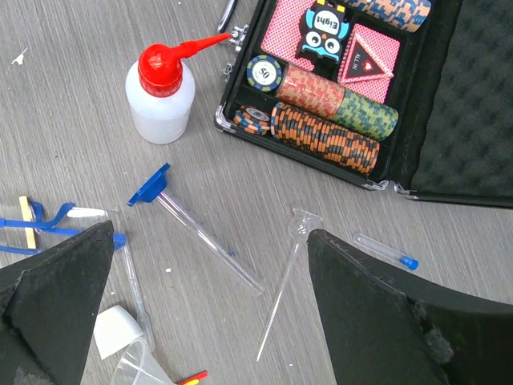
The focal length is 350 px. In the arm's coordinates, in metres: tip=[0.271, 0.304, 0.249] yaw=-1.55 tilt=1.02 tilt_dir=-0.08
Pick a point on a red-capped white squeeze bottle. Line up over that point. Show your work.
Red-capped white squeeze bottle: pixel (160, 82)
Spot straight below the gripper: (176, 236)
Gap right in the image ≈ -0.023 m
Gap up in the image ≈ 0.110 m
Image right, in the arm's axes = (cos(yaw), sin(yaw)) = (cos(-1.55), sin(-1.55)) = (0.021, -1.000)
Image up, in the arm's axes = (-sin(yaw), cos(yaw)) = (1.000, 0.021)
Move = gap right × image right + gap up × image up = -0.023 × (0.021, -1.000) + 0.110 × (1.000, 0.021) = (0.110, 0.025) m
Target = tip + move = (0.271, 0.304) + (0.110, 0.025) = (0.381, 0.329) m
Distance to move = √(0.110² + 0.025²) = 0.113 m
Already lined up (within 0.02 m)? 0.113 ≥ 0.02, so no
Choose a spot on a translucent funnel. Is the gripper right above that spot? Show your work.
Translucent funnel: pixel (139, 370)
Spot straight below the gripper: (176, 236)
Gap right in the image ≈ -0.035 m
Gap up in the image ≈ -0.129 m
Image right, in the arm's axes = (cos(yaw), sin(yaw)) = (cos(-1.55), sin(-1.55)) = (0.021, -1.000)
Image up, in the arm's axes = (-sin(yaw), cos(yaw)) = (1.000, 0.021)
Move = gap right × image right + gap up × image up = -0.035 × (0.021, -1.000) + (-0.129) × (1.000, 0.021) = (-0.130, 0.032) m
Target = tip + move = (0.271, 0.304) + (-0.130, 0.032) = (0.141, 0.336) m
Distance to move = √((-0.130)² + 0.032²) = 0.134 m
Lined up (within 0.02 m)? 0.134 ≥ 0.02, so no
